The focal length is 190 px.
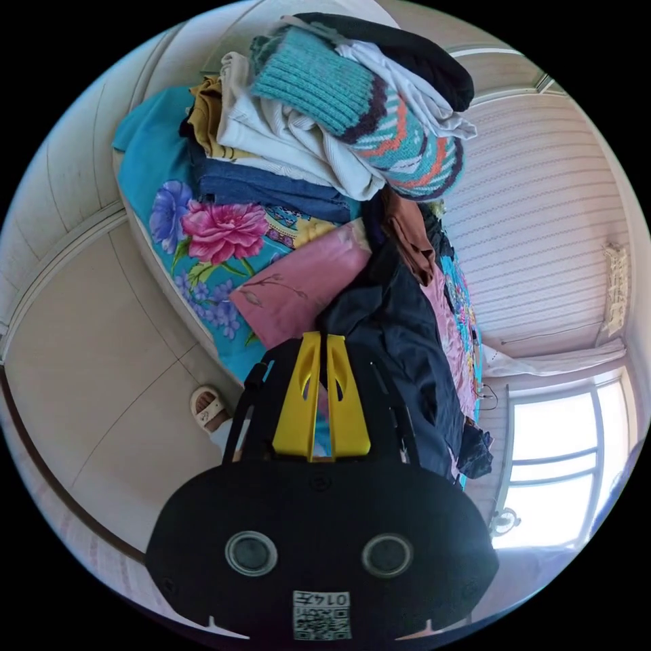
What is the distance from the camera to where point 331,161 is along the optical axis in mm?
197

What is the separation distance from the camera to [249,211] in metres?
0.234

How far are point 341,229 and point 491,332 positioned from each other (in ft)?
8.858

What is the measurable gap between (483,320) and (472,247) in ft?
3.149

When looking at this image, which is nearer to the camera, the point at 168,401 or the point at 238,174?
the point at 238,174

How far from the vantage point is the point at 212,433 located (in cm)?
53.4

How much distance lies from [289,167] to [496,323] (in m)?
2.773

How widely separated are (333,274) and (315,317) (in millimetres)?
85

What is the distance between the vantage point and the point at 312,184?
0.274 m

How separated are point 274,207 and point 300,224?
5.2cm

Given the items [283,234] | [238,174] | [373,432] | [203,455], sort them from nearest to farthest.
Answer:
1. [373,432]
2. [238,174]
3. [283,234]
4. [203,455]

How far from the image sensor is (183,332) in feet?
2.024

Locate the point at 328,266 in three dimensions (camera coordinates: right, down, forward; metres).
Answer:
(0.002, -0.106, 0.299)

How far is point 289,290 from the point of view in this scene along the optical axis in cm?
25.3

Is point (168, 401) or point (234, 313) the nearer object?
point (234, 313)

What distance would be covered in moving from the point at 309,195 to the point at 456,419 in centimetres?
108.5

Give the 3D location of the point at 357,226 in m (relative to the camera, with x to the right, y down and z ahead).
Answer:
(0.070, -0.243, 0.398)

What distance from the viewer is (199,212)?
0.634 feet

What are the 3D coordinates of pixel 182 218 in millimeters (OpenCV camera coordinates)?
(-194, -152, 185)

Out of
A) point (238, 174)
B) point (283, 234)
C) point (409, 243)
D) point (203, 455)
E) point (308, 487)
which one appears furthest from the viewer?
point (203, 455)

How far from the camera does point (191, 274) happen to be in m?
0.214

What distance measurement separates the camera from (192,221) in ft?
0.631

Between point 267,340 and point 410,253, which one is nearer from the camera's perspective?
point 267,340
